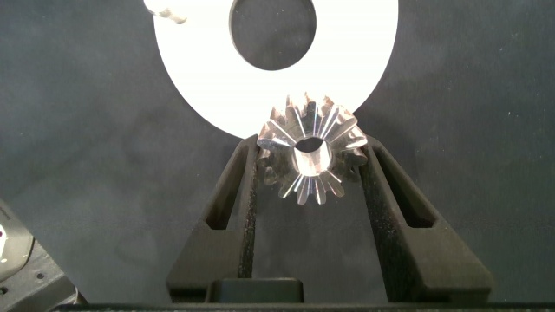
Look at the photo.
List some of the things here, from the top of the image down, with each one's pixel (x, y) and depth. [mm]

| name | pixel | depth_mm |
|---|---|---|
| white ring disc | [349, 54] | 159 |
| black plastic part | [422, 259] | 68 |
| black plastic part | [262, 290] | 60 |

